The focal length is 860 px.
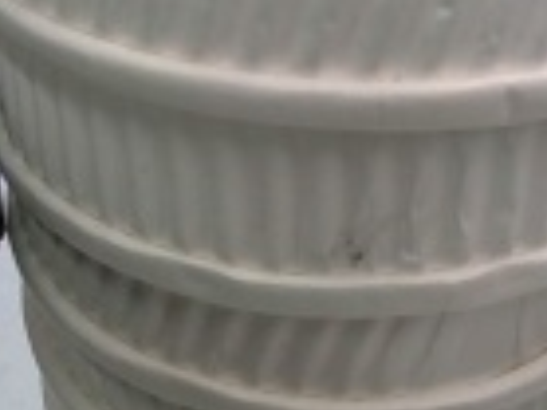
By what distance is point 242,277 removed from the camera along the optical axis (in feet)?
0.213

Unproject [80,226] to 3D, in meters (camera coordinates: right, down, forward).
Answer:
(-0.016, 0.002, 0.069)

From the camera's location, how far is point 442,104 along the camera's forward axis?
5.7 cm

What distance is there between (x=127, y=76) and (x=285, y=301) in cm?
2.1

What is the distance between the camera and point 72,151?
6.7 centimetres

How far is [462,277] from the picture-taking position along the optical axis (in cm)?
6.6

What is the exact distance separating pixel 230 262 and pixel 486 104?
2.2cm

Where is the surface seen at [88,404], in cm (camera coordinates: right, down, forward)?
(-1.9, 2.0, 8.7)

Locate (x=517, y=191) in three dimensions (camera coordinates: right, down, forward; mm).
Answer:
(18, -1, 64)

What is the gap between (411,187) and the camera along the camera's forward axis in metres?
0.061

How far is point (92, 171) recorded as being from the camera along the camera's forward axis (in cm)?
6.7

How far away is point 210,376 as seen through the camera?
0.242 feet

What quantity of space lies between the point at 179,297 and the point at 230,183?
0.013 meters

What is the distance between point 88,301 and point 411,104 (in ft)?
0.117

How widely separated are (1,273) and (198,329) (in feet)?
1.375

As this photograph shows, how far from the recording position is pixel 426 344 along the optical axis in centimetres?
7.0

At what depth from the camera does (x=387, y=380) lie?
0.072 m
